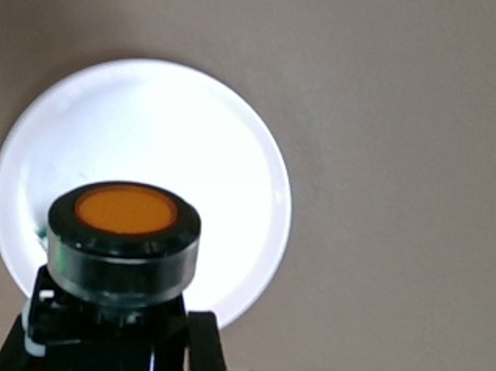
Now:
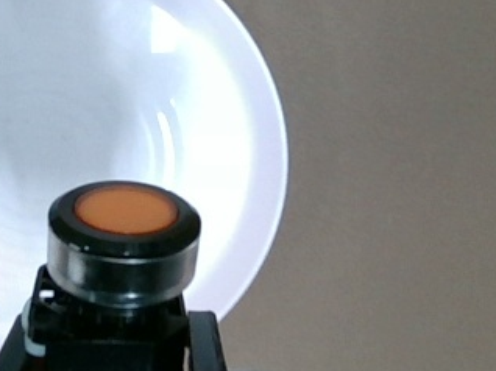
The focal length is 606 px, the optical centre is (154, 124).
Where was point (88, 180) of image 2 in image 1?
hidden
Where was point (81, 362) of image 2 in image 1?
moved
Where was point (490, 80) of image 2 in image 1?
[406, 88]
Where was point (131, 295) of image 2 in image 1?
moved
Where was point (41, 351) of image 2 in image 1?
on the gripper
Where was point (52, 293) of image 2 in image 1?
on the gripper
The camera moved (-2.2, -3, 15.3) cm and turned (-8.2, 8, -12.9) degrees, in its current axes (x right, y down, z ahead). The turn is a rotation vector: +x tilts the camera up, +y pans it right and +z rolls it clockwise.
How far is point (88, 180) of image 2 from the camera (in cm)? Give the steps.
Same point in image 1: hidden, so can't triangulate
Depth ≈ 23.5 cm
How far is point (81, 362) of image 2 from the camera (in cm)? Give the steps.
Same point in image 1: it moved, so can't triangulate
Depth ≈ 13.2 cm
